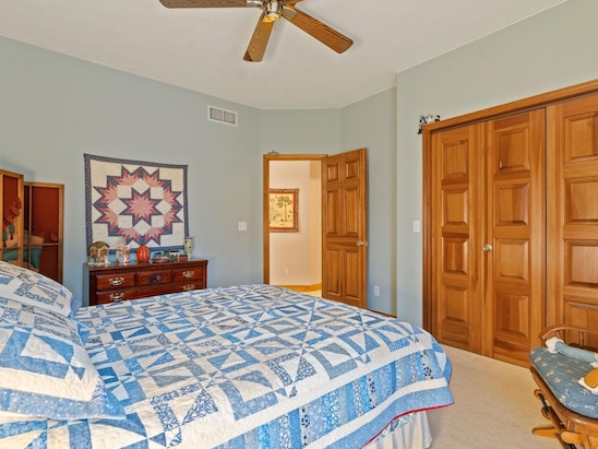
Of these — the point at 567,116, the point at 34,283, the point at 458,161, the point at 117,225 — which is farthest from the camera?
the point at 117,225

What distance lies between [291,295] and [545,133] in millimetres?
2221

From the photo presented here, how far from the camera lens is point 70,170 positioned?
3308 millimetres

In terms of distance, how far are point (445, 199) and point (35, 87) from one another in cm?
383

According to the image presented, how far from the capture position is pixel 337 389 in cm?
124

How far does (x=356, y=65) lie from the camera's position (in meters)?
3.34

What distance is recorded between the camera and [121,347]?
4.60 ft

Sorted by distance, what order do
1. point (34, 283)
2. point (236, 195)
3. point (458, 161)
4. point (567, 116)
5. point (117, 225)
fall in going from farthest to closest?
point (236, 195)
point (117, 225)
point (458, 161)
point (567, 116)
point (34, 283)

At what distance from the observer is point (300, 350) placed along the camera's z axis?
1329 millimetres

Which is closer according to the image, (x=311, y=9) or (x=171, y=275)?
(x=311, y=9)

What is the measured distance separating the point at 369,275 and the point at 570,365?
2.66 metres

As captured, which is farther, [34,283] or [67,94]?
[67,94]

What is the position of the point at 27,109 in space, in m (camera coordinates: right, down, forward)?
(-2.35, -1.00, 3.06)

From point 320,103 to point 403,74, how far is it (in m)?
1.30

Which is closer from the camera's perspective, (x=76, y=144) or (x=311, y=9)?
(x=311, y=9)

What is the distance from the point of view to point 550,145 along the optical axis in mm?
2404

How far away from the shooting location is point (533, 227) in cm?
250

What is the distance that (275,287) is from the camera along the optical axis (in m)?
2.61

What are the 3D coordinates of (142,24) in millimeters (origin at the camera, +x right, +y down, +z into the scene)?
(-1234, -1582, 2741)

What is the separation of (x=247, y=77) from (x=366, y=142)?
1637mm

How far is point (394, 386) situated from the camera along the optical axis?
1.44 m

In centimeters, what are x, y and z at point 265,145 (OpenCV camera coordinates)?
(-45, -109, 470)

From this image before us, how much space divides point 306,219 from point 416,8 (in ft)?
13.6
